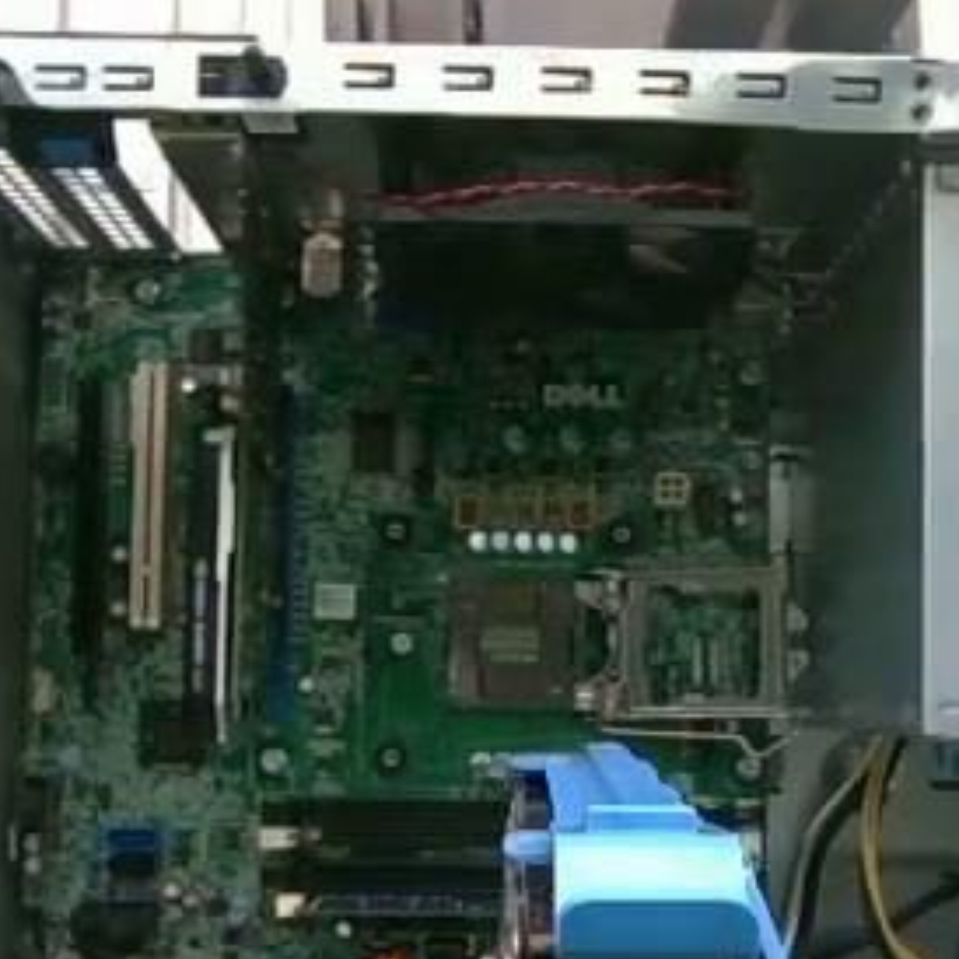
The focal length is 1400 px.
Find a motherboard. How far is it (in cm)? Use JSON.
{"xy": [372, 540], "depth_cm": 46.1}
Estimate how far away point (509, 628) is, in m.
0.460
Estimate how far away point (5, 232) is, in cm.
42.7
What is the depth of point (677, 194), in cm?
32.7
